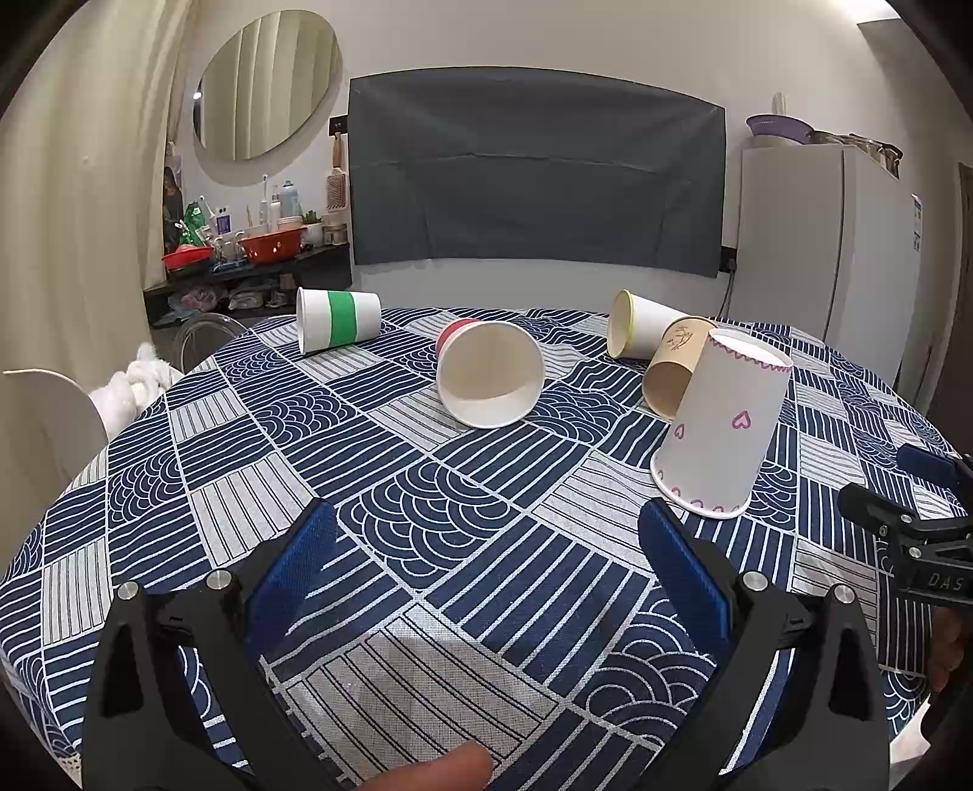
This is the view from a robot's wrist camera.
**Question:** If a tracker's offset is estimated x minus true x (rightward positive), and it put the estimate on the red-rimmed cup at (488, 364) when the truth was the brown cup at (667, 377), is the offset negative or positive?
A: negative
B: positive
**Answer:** A

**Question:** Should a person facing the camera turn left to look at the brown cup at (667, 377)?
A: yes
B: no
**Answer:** A

